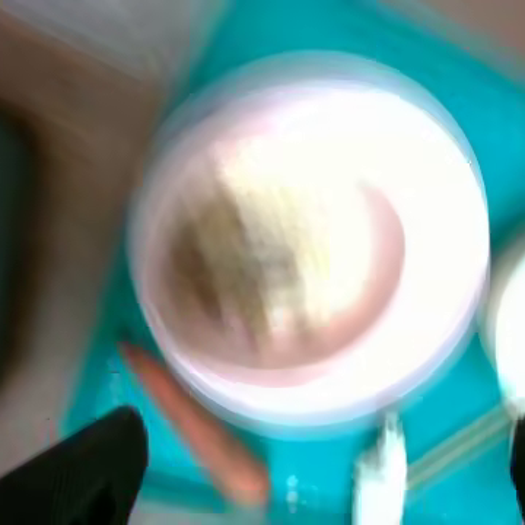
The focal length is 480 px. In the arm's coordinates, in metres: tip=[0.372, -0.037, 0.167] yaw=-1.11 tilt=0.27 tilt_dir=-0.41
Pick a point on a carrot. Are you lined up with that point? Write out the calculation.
Carrot: pixel (191, 436)
Going straight down, the gripper lands at: (265, 241)
Gap right in the image ~ -0.044 m
Gap up in the image ~ -0.105 m
Image right, in the arm's axes = (cos(yaw), sin(yaw)) = (cos(-1.11), sin(-1.11)) = (0.445, -0.896)
Image up, in the arm's axes = (-sin(yaw), cos(yaw)) = (0.896, 0.445)
Move = gap right * image right + gap up * image up = -0.044 * (0.445, -0.896) + (-0.105) * (0.896, 0.445) = (-0.114, -0.007) m
Target = tip + move = (0.372, -0.037) + (-0.114, -0.007) = (0.258, -0.044) m
Distance to move = sqrt((-0.114)**2 + (-0.007)**2) = 0.114 m
Lined up (within 0.02 m)? 0.114 >= 0.02, so no
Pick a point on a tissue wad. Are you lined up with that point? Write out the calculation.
Tissue wad: pixel (382, 467)
Going straight down, the gripper lands at: (265, 241)
Gap right in the image ~ 0.065 m
Gap up in the image ~ -0.141 m
Image right, in the arm's axes = (cos(yaw), sin(yaw)) = (cos(-1.11), sin(-1.11)) = (0.445, -0.896)
Image up, in the arm's axes = (-sin(yaw), cos(yaw)) = (0.896, 0.445)
Move = gap right * image right + gap up * image up = 0.065 * (0.445, -0.896) + (-0.141) * (0.896, 0.445) = (-0.097, -0.121) m
Target = tip + move = (0.372, -0.037) + (-0.097, -0.121) = (0.275, -0.158) m
Distance to move = sqrt((-0.097)**2 + (-0.121)**2) = 0.155 m
Lined up (within 0.02 m)? 0.155 >= 0.02, so no
